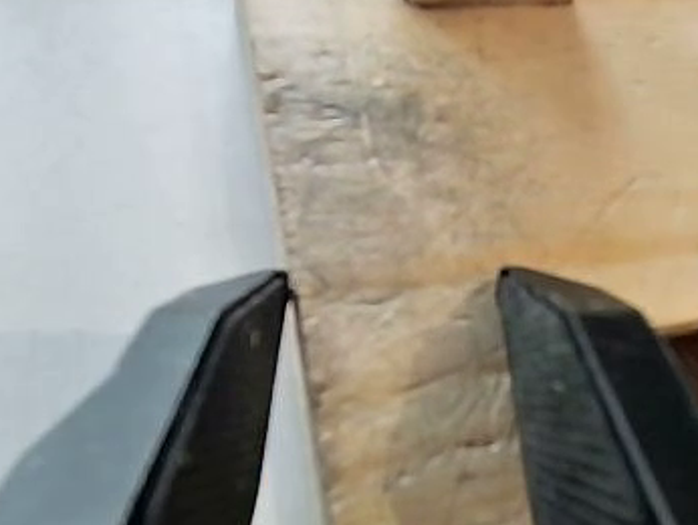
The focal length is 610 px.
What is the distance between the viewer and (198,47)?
15.9cm

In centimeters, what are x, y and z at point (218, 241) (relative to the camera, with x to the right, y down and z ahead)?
(-2.8, -0.5, 13.3)

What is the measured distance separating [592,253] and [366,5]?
73 mm

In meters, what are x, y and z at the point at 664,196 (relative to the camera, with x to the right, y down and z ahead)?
(0.061, -0.013, 0.117)

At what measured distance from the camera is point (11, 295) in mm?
126

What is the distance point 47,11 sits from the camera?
0.160 metres

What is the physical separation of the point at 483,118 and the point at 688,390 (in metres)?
0.073

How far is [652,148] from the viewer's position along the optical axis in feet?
0.401

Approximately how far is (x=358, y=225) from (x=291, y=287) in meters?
0.017

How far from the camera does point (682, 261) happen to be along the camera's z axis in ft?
0.359

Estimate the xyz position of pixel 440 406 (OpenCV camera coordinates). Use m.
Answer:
(0.014, 0.022, 0.093)

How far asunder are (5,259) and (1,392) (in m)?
0.028

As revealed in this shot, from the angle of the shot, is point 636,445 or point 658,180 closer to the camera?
point 636,445

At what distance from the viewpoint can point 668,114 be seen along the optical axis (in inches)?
5.02

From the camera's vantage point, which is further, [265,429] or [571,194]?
[571,194]

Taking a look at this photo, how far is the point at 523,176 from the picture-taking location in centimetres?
11.6

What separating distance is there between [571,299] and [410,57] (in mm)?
71

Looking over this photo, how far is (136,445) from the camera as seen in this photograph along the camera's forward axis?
0.060 m

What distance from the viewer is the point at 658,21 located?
0.142 meters

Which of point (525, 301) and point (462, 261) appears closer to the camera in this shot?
point (525, 301)

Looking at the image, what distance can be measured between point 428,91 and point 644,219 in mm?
49

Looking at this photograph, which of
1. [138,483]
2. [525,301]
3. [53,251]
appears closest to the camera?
[138,483]

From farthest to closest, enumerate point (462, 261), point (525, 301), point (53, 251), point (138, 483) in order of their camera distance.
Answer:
point (53, 251), point (462, 261), point (525, 301), point (138, 483)
